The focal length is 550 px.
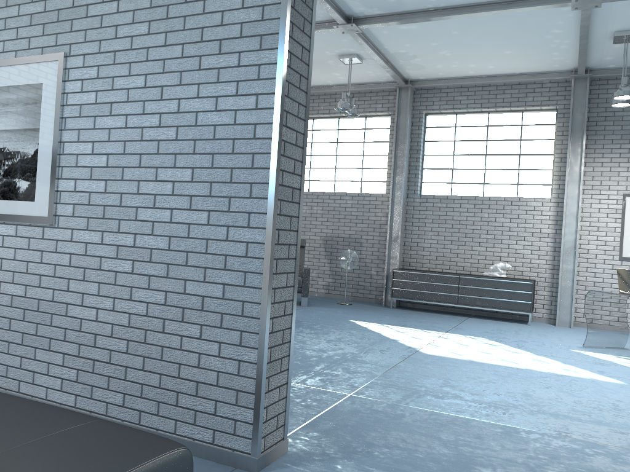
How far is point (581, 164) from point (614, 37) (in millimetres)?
2059

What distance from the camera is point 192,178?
2790mm

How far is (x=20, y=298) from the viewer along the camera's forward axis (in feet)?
10.8

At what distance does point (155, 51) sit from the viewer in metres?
2.92

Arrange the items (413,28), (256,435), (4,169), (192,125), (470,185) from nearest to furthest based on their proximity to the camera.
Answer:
(256,435) < (192,125) < (4,169) < (413,28) < (470,185)

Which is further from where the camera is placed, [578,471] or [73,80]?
[73,80]

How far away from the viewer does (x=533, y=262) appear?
29.1ft

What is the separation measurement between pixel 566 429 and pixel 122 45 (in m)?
3.58

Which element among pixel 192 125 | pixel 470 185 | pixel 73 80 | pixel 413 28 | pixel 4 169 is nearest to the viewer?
pixel 192 125

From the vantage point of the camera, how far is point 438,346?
20.0 ft

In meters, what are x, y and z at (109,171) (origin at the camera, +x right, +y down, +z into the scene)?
(-1.14, -0.36, 3.03)

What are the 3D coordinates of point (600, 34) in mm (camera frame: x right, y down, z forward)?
(3692, -2611, 7049)

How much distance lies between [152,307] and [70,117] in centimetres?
124

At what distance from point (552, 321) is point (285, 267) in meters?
7.28

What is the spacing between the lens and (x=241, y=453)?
2619mm

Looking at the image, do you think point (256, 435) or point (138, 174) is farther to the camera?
point (138, 174)

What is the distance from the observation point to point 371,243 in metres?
10.0

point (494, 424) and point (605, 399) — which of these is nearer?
point (494, 424)

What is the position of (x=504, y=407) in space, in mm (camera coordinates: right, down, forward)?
(1358, 1234, 3915)

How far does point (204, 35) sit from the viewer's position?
279 centimetres

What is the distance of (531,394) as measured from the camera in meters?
4.34

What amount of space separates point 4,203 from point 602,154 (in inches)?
326

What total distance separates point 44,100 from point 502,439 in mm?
3396
